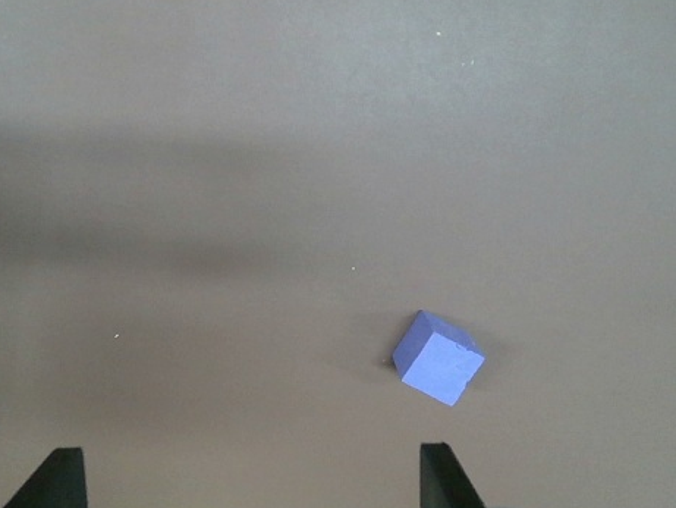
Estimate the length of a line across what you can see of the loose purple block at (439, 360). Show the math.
Physical size: about 7.9 cm
Edges: (402, 336), (471, 380)
Size in pixels = sqrt((471 - 402)^2 + (380 - 336)^2) = 82 px
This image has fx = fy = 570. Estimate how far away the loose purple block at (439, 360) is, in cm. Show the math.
Depth = focal length * physical size / size in pixels = 570 * 7.9 / 82 = 54.9 cm
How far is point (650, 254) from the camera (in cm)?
56.0
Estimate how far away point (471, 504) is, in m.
0.12
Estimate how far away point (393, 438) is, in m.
0.62
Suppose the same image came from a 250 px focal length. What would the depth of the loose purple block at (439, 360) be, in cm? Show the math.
Depth = focal length * physical size / size in pixels = 250 * 7.9 / 82 = 24.1 cm
